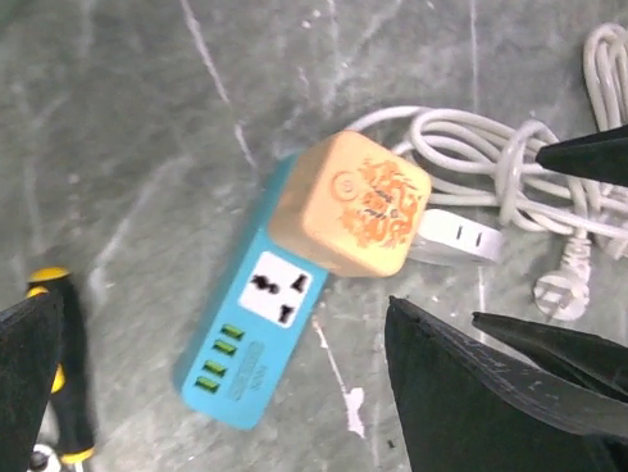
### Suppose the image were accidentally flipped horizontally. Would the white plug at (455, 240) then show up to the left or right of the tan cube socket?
Left.

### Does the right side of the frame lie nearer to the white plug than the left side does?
Yes.

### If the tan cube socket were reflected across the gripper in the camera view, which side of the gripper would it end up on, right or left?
Left.

